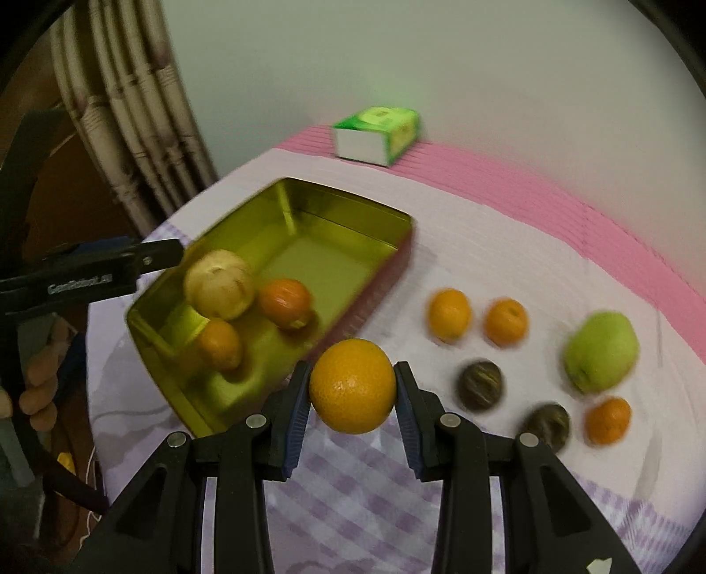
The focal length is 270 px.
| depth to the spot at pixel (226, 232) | 26 cm. |
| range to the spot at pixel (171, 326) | 23 cm. |
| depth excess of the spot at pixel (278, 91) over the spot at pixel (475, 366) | 33 cm. |
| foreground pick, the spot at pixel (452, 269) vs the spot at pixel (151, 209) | The spot at pixel (452, 269). |
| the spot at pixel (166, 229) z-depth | 34 cm. |
